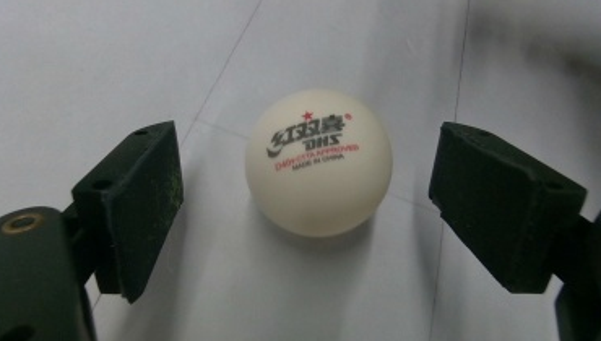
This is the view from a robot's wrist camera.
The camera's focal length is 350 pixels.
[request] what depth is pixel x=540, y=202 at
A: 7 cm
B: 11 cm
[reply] A
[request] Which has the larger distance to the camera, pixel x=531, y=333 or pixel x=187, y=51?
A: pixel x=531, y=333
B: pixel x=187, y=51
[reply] B
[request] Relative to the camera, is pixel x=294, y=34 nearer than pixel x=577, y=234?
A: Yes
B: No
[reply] B
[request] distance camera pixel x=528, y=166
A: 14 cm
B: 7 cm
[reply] B
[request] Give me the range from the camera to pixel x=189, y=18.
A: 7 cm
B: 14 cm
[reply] B
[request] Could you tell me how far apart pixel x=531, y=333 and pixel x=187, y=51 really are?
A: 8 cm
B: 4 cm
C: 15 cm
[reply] C
